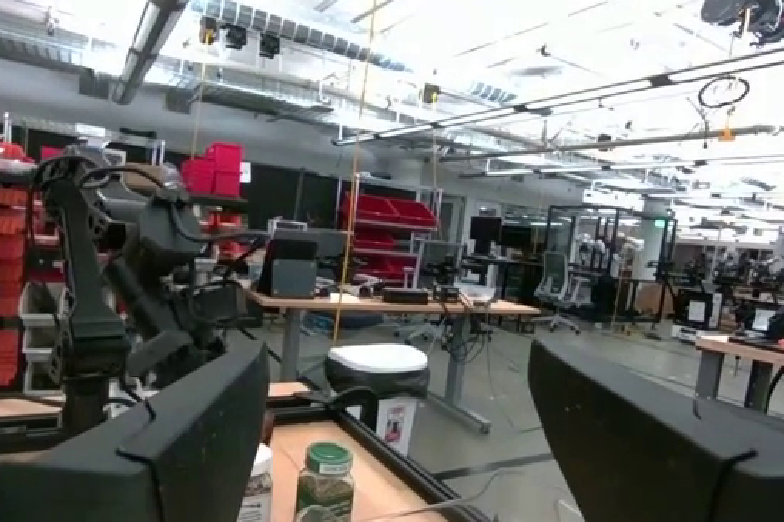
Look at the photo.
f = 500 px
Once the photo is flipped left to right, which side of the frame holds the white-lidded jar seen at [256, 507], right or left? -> right
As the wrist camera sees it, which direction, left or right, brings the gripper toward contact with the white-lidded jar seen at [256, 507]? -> left
